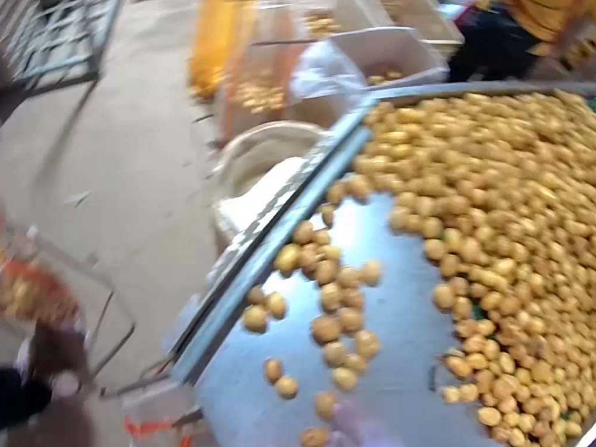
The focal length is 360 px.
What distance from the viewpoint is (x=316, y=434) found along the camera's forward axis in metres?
0.552

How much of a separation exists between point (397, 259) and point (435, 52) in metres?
1.034

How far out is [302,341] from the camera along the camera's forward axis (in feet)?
2.085

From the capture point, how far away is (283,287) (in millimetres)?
680

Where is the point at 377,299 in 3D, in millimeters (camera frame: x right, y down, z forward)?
(154, 150, 687)

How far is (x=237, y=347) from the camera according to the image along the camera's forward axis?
2.037 ft

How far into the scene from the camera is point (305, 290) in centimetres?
68.3

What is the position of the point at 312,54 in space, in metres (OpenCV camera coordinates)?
(0.027, -0.551, 1.096)

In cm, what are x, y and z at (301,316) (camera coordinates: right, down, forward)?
(0.4, 17.1, 65.9)

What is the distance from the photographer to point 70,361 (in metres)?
1.088

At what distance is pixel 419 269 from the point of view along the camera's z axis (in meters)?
0.733

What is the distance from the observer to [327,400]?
578mm

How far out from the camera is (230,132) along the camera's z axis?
133.3 cm
